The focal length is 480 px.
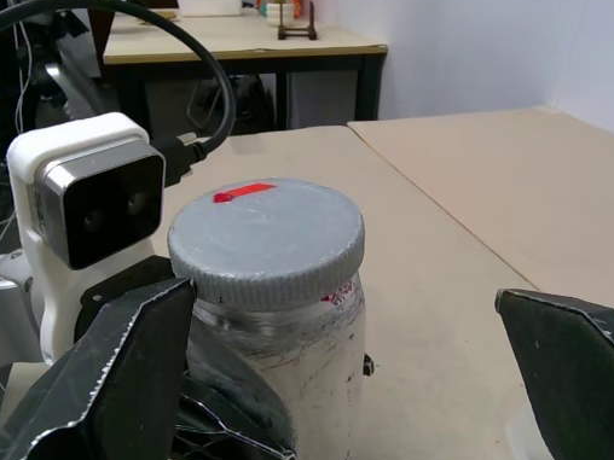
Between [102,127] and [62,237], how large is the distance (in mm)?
41

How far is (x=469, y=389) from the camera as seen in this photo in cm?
29.8

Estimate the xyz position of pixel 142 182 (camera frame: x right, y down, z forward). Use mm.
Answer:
(-58, -16, 168)

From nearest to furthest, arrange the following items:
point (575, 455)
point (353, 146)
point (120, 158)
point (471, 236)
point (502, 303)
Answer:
point (575, 455), point (502, 303), point (120, 158), point (471, 236), point (353, 146)

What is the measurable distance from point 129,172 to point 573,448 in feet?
0.476

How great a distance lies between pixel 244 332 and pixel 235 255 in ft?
0.064

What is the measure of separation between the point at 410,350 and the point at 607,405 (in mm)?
269

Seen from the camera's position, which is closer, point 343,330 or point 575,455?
point 575,455

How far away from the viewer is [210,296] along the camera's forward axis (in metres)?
0.113

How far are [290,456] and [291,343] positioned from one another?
1.27 inches

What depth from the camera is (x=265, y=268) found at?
0.364 feet

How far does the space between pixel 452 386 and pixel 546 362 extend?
236 mm

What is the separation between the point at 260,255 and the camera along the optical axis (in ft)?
0.383

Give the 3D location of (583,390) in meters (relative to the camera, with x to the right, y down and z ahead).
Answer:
(0.044, 0.025, 0.073)

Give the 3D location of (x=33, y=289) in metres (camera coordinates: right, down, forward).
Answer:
(-0.116, 0.025, 0.201)

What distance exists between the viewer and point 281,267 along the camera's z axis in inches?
4.40

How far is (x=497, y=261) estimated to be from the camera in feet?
1.411

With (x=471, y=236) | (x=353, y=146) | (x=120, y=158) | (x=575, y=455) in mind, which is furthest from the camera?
(x=353, y=146)

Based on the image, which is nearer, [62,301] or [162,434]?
[162,434]

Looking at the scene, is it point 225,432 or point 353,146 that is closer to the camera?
point 225,432

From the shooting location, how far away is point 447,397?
0.293 meters

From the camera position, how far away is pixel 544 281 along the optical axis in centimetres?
40.3

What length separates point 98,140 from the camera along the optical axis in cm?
16.1
